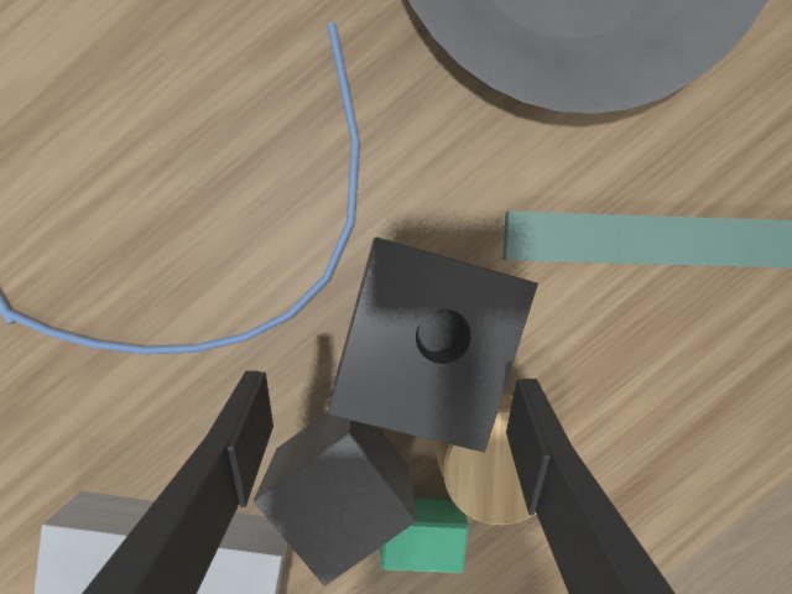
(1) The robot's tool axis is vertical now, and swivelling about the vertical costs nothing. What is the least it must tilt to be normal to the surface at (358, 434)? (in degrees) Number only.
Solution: 89
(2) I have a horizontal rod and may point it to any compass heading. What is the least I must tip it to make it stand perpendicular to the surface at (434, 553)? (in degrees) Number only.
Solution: 90
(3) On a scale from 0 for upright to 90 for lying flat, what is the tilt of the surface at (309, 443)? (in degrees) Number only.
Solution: 0
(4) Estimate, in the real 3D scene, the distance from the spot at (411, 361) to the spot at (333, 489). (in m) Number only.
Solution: 0.069
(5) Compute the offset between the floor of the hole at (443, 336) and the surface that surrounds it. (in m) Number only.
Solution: 0.019
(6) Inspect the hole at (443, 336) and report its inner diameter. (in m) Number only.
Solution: 0.021
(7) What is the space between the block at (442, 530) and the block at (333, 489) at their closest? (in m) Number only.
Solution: 0.006
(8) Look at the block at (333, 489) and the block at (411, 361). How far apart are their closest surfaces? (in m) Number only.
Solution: 0.013
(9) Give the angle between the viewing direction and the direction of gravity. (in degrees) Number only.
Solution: 8
